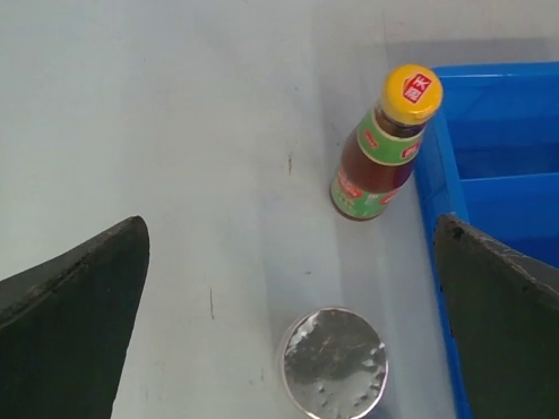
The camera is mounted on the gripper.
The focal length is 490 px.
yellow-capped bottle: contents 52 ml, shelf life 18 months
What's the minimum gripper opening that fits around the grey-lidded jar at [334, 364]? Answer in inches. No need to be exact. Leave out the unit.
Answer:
2
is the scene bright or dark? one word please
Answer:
bright
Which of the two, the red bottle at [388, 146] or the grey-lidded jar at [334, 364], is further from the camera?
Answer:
red bottle
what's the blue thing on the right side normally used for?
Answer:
it's a bin or tray used for holding and sorting things.
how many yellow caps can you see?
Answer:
just one
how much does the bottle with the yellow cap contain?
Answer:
52 ml
